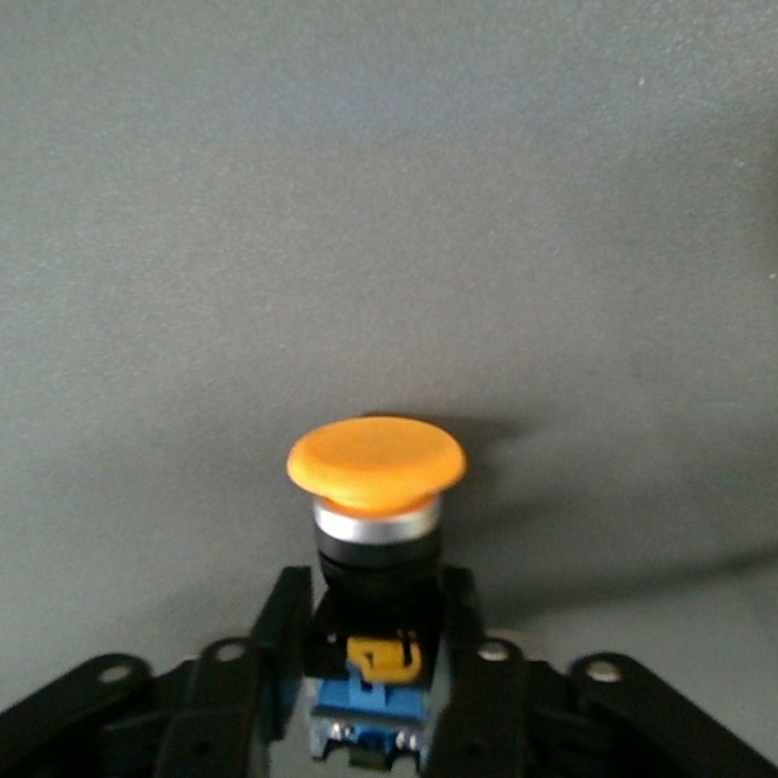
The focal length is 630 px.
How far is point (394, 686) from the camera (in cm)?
13.6
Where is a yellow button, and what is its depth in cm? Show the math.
Location: (375, 465)
Endpoints: (287, 467), (464, 467)
Size in the image = 464 − 287 = 177 px
Real size ≈ 3.9 cm
Depth = focal length × real size / size in the image = 630 × 3.9 / 177 = 13.9 cm
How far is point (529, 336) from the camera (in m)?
0.149
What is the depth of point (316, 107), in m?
0.143
